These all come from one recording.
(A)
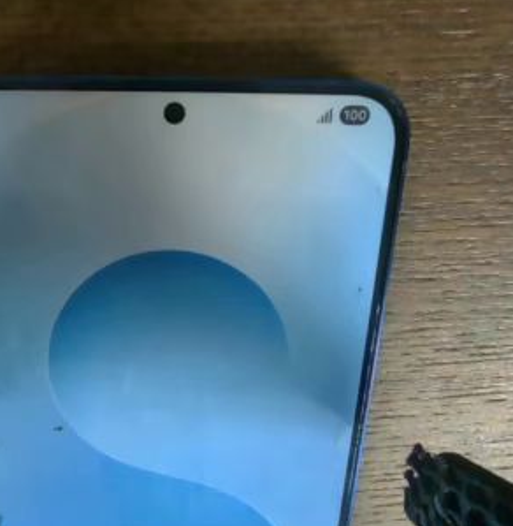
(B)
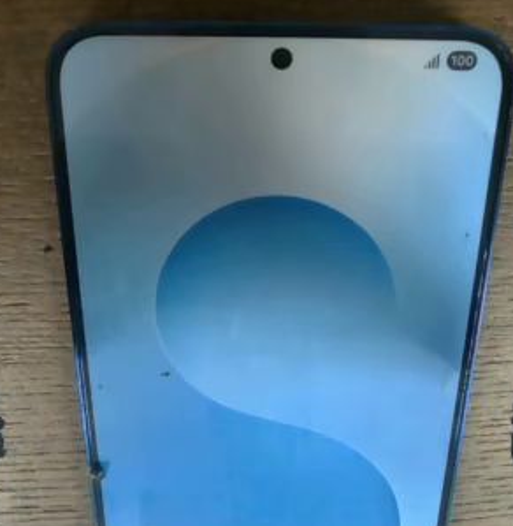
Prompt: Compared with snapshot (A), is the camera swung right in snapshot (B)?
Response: no

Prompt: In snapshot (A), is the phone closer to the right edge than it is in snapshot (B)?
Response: no

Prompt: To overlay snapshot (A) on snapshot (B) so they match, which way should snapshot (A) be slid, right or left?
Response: right

